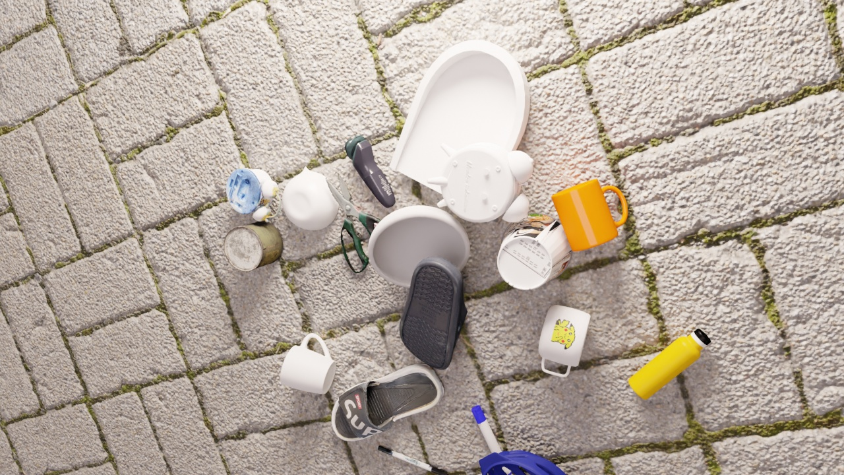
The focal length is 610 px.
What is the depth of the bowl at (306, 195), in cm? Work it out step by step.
Opposite edges: (308, 168), (308, 230)
True size ≈ 11.8 cm
Size in the image = 230 - 168 = 62 px
Depth = focal length * true size / size in the image = 610 * 11.8 / 62 = 116.1 cm
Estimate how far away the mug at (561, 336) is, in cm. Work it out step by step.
Opposite edges: (570, 307), (554, 375)
True size ≈ 11.7 cm
Size in the image = sqrt((570 - 554)^2 + (375 - 307)^2) = 70 px
Depth = focal length * true size / size in the image = 610 * 11.7 / 70 = 102.0 cm
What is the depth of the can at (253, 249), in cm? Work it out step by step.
Opposite edges: (223, 246), (283, 246)
True size ≈ 11.8 cm
Size in the image = 283 - 223 = 60 px
Depth = focal length * true size / size in the image = 610 * 11.8 / 60 = 120.0 cm
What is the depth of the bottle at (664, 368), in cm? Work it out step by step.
Opposite edges: (634, 392), (706, 334)
True size ≈ 15.1 cm
Size in the image = sqrt((706 - 634)^2 + (392 - 334)^2) = 92 px
Depth = focal length * true size / size in the image = 610 * 15.1 / 92 = 100.1 cm
